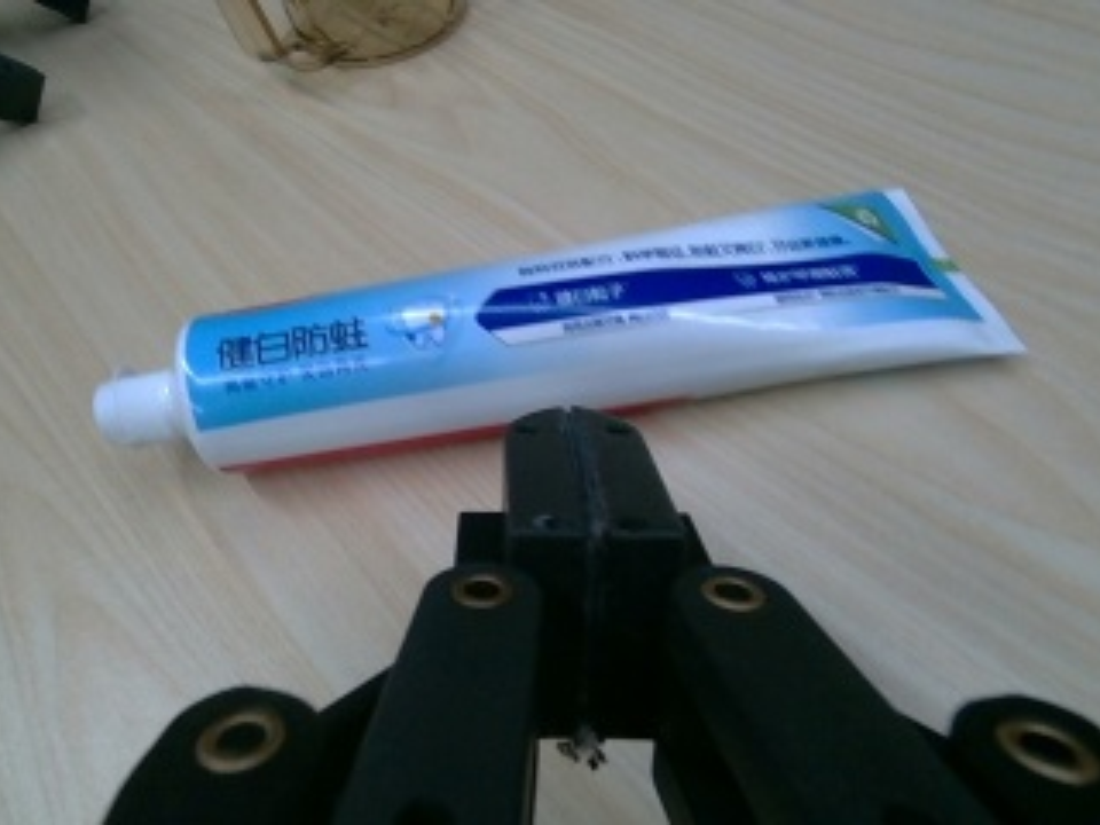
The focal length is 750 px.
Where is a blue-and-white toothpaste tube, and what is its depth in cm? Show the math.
Position in the image: (809, 290)
Opposite edges: (93, 401), (952, 271)
Size in pixels = √((952 - 93)² + (401 - 271)²) = 869 px
Actual size ≈ 20.8 cm
Distance from the camera = focal length · actual size / size in pixels = 750 · 20.8 / 869 = 18.0 cm
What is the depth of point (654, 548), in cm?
7.5
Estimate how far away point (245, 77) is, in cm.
29.9
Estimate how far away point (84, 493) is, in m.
0.19
